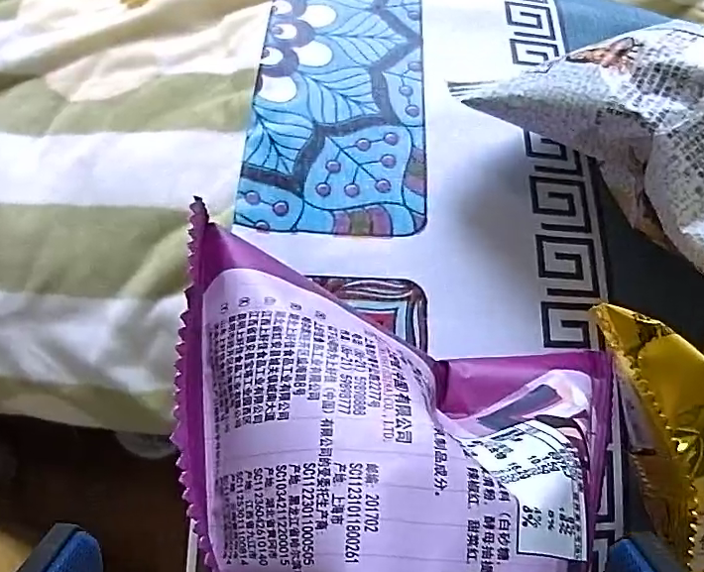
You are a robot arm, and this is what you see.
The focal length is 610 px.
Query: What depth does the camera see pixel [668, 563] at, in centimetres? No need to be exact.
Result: 9 cm or so.
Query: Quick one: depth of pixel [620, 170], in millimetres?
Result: Around 165 mm.
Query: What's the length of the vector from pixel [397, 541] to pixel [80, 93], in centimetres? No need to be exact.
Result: approx 49 cm
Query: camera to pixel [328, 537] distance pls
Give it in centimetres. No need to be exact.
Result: The depth is 8 cm.
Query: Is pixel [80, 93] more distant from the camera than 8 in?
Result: yes
